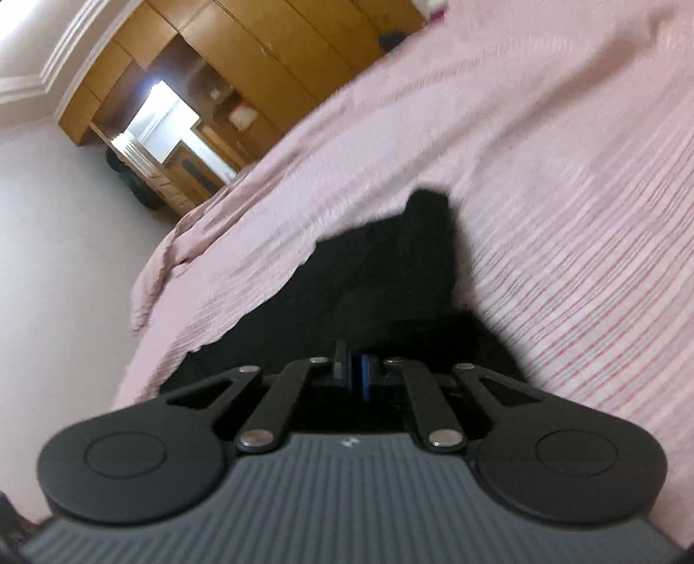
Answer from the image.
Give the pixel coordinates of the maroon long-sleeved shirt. This photo doesn't show any maroon long-sleeved shirt.
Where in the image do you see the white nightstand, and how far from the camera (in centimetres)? This image doesn't seem to have a white nightstand in it.
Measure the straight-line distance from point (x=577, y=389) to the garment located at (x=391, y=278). ~12.6 cm
